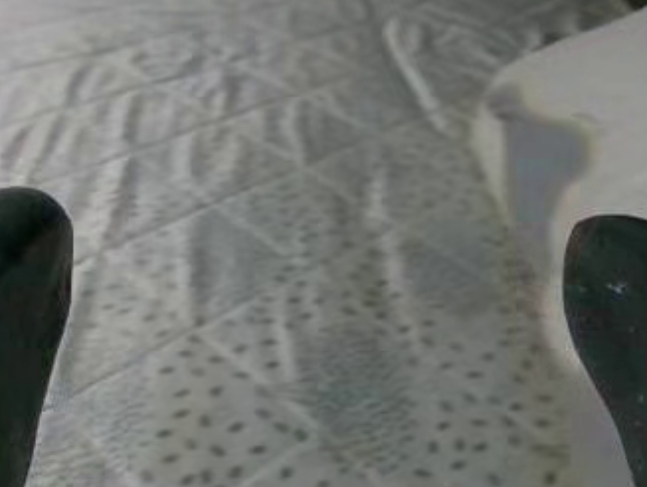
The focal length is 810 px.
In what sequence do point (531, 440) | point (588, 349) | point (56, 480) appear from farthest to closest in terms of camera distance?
point (531, 440), point (56, 480), point (588, 349)

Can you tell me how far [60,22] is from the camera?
2.672ft

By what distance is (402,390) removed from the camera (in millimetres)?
457

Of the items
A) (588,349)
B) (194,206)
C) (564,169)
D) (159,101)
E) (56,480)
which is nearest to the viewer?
(588,349)

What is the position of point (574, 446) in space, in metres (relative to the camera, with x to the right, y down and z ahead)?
(0.131, 0.106, 0.440)

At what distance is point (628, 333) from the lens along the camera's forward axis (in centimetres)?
9.0

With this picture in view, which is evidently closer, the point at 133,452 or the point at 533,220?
the point at 133,452

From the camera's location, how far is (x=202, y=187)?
595 millimetres

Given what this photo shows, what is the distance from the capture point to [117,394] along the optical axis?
16.85 inches

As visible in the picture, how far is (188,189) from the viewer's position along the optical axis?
0.59 meters

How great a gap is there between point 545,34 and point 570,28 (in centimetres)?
4.2

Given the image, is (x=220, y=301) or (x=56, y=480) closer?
(x=56, y=480)

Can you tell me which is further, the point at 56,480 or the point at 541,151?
the point at 541,151

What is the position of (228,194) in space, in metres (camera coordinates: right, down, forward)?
(-0.070, -0.036, 0.591)

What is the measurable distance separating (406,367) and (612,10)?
67.4cm

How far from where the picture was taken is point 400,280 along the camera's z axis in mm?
535

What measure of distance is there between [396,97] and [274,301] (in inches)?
12.36

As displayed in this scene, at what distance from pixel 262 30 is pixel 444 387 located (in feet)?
1.65

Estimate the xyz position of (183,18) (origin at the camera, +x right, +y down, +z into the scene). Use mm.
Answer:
(-152, -243, 852)

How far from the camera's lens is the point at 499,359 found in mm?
486

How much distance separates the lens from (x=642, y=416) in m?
0.09

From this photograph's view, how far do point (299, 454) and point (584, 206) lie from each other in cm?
20.8

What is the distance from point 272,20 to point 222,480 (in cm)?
59.3
